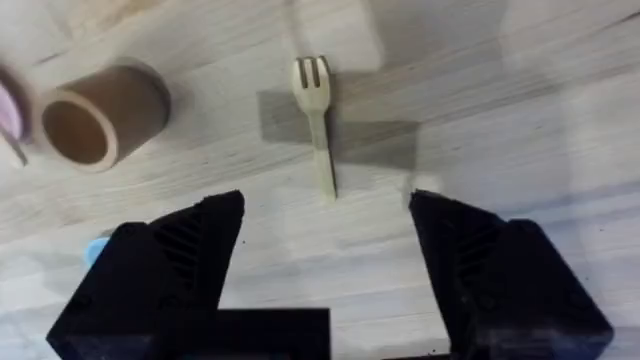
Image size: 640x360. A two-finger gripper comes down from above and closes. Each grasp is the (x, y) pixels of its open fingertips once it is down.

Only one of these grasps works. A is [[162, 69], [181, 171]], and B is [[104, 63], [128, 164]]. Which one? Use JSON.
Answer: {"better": "B", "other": "misses"}

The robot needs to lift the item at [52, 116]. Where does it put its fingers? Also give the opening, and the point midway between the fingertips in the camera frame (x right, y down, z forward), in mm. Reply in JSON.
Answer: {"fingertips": [[69, 64], [144, 163]], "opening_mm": 79, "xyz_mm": [-151, -41, 257]}

